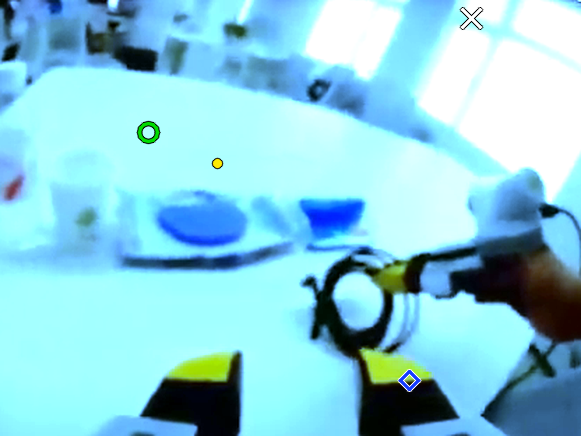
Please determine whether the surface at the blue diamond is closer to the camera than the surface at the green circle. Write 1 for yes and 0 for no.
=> 1
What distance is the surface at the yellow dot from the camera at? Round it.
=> I'd estimate 49 cm.
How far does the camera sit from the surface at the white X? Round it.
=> About 202 cm from the camera.
